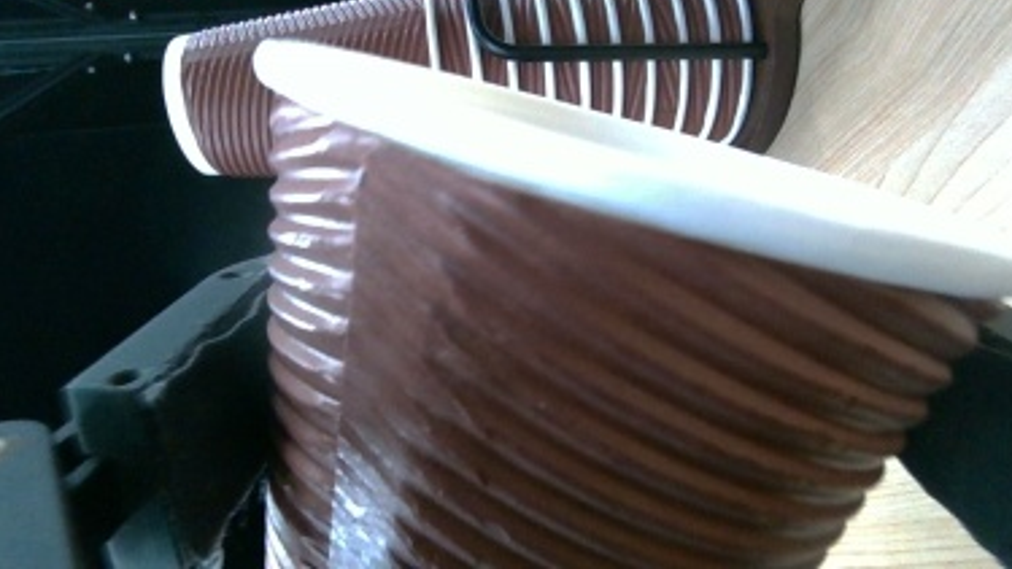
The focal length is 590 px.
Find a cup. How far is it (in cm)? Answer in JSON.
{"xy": [600, 378], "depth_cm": 5.3}
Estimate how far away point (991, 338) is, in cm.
7.0
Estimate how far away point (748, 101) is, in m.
0.249
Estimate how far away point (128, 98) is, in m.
1.304
